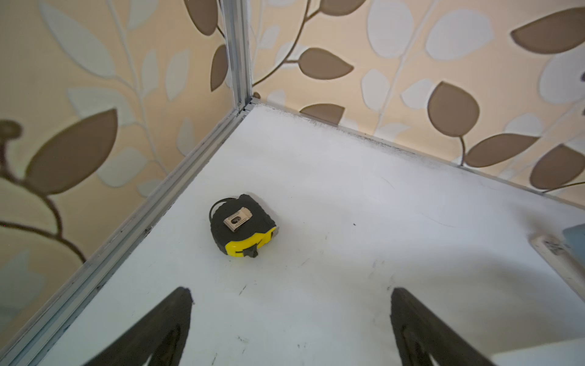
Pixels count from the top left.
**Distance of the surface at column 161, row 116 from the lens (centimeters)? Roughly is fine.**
32

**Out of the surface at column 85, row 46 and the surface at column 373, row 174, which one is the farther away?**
surface at column 373, row 174

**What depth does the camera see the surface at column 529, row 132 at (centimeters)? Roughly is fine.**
35

